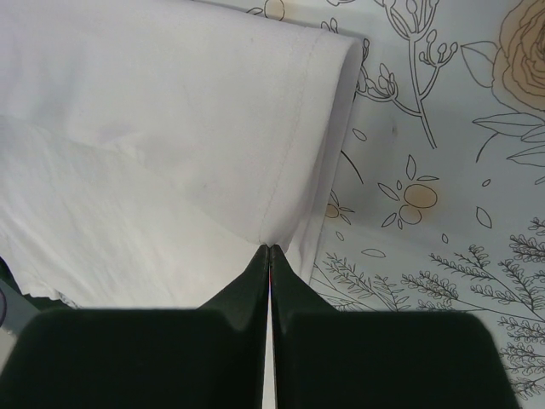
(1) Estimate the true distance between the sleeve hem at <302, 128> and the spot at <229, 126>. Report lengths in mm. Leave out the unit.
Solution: 42
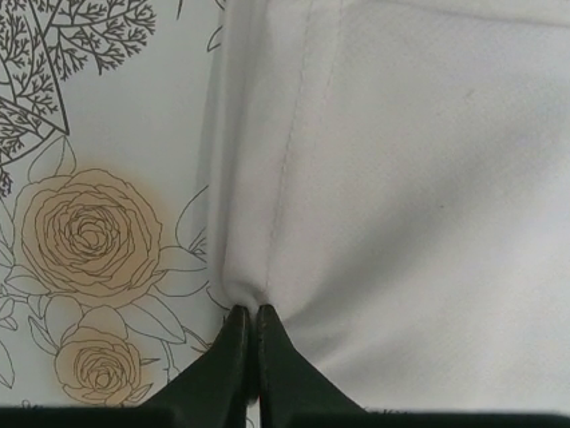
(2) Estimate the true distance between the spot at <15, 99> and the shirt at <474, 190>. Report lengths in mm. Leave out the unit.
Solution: 120
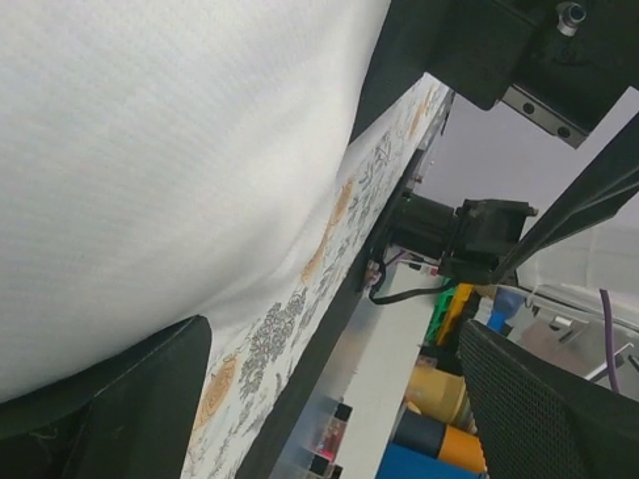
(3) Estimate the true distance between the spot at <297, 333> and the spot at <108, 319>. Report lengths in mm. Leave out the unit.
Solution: 234
